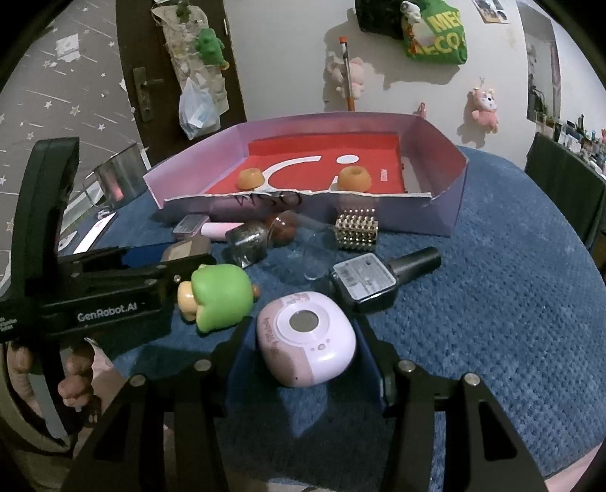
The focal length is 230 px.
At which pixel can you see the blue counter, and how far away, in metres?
[492, 303], 0.116 metres

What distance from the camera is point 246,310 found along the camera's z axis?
0.436 feet

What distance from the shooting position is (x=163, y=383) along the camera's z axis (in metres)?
0.067

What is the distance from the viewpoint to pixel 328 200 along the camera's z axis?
16.7 centimetres

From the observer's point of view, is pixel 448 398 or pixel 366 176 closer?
pixel 448 398

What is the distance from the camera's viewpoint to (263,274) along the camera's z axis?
167 millimetres

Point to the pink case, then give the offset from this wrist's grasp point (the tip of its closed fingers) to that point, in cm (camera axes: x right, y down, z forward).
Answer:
(306, 343), offset (0.0, -0.2, -3.3)

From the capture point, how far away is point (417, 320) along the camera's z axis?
0.398ft

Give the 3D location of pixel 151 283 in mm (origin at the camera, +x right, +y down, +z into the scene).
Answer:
(-75, 10, 96)

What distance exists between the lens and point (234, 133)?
35.6 centimetres

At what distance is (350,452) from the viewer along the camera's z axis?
0.077 metres

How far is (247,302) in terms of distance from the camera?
0.432ft

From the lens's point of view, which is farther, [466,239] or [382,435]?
[466,239]

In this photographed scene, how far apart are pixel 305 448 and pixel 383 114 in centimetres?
38.8

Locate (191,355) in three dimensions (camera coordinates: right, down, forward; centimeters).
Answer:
(-7.0, 5.8, 12.4)

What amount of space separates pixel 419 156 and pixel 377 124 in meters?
0.082

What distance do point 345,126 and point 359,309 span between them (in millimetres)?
310

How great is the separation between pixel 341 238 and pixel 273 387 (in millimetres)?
109

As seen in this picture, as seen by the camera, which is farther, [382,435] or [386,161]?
[386,161]
